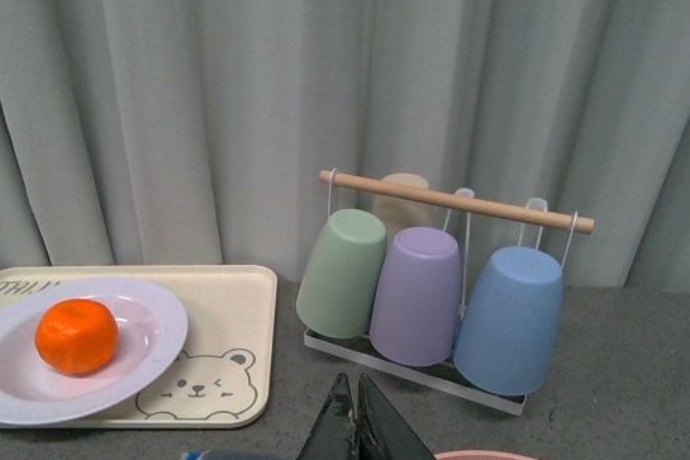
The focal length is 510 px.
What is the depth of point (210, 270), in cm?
68.3
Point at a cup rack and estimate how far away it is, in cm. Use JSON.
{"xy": [442, 375], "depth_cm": 49.3}
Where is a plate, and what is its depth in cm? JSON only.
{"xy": [3, 382], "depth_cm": 48.3}
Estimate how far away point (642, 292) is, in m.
0.659
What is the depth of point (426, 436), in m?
0.450
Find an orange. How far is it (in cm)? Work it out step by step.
Position in the image: (76, 333)
Endpoints: (75, 299), (75, 374)
Size in pixels = 374 - 299 = 75 px
Physical size ~ 7.5 cm
Distance = focal length * physical size / size in pixels = 510 * 7.5 / 75 = 51.0 cm
